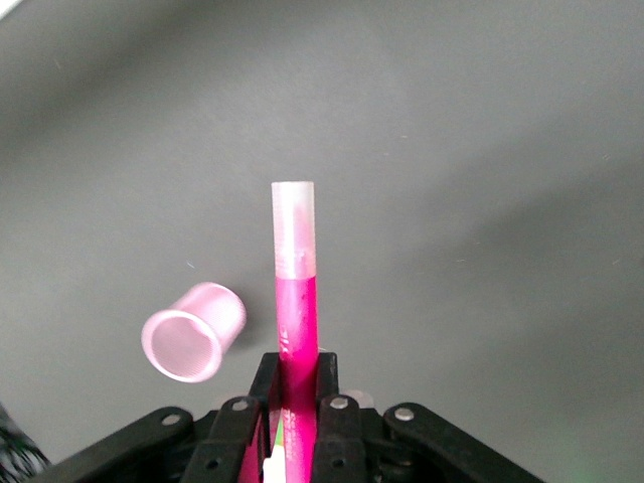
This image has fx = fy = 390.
Input: Which has more distance from the camera: the worktop located at [483, 151] or the pink marker located at [297, 303]?
Output: the worktop
Input: Please tell me the depth of pixel [84, 357] as seen from the camera. A rough figure will do. Say it as you would aloud.
Output: fifty-nine centimetres
Input: In this picture, how far from the camera is pixel [393, 16]? A rough figure will do. Say it as you would aloud.
Output: forty-one centimetres
Input: Work out how far pixel [60, 144] is from the camera's viewpoint. A rough figure will do. Say it as you would aloud.
Output: fifty centimetres
Input: depth of pixel [162, 65]
A rough figure will do. Say it as you would aloud.
Output: forty-five centimetres
Input: Between the worktop located at [483, 151] and the pink marker located at [297, 303], how far is it? A rough figure will do. Say it as you would aloud.
Output: thirty-seven centimetres
Input: What's the distance to pixel [337, 107] from the camera position? A rough figure will do. Say it as you would aloud.
Output: forty-four centimetres
